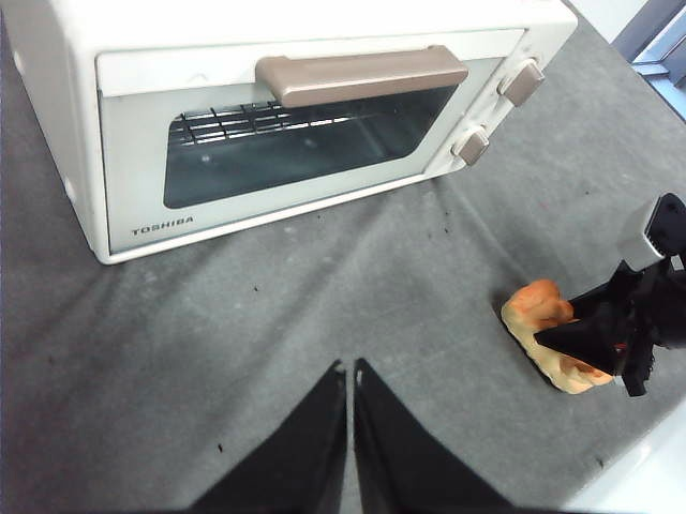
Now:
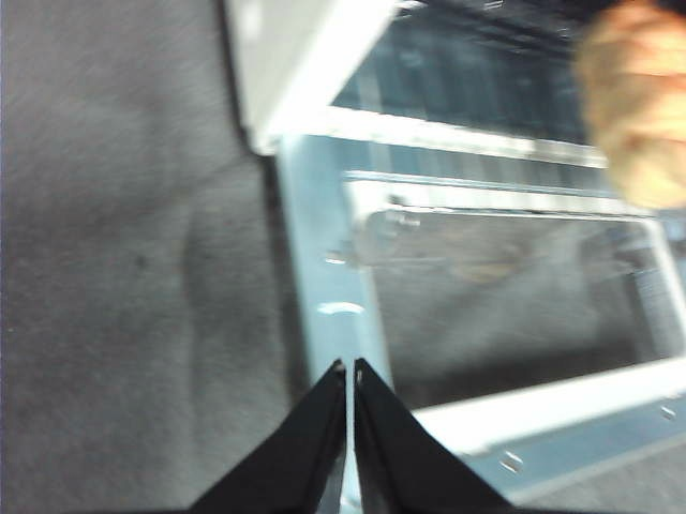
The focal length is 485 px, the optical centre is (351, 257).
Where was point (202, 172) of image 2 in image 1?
[79, 290]
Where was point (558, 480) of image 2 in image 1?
hidden
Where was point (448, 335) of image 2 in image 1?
[291, 336]
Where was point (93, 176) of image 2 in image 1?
[5, 318]
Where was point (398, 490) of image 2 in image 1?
on the gripper
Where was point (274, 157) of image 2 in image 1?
[129, 262]
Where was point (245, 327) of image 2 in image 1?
[135, 378]
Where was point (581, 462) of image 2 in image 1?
hidden
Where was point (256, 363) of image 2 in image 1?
[148, 398]
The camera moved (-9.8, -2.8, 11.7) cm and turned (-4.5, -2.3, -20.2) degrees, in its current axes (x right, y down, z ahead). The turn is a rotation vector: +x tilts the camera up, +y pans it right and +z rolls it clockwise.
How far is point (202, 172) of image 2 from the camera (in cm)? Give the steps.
Match in image 1: (79, 290)
Lens distortion: small
Without the rotation = (79, 290) rotated by (4.5, 2.3, 20.2) degrees = (114, 161)
Shift in x = 114 - 202 = -88 px
Pixels from centre = 114 - 351 = -237 px
Depth = (focal length * move right - pixels from centre * move ahead) / shift = (485 * (-9.8) - (-237) * 11.7) / (-88) = (-4753 - (-2772.9)) / (-88) = -1980.1 / (-88) = 22.5 cm
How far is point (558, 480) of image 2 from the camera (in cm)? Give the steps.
Match in image 1: hidden, so can't triangulate
Estimated depth ≈ 21.6 cm
